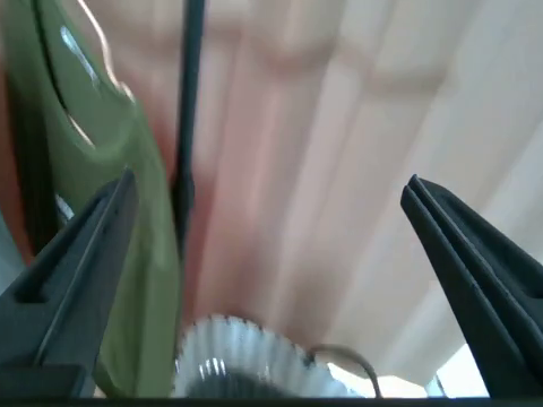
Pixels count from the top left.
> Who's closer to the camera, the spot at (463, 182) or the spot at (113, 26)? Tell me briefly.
The spot at (113, 26), it seems.
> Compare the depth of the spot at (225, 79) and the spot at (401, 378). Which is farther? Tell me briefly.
Probably the spot at (401, 378).
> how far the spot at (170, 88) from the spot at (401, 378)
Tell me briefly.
Somewhere around 1014 mm.
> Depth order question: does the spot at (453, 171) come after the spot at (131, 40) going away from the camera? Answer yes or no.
yes
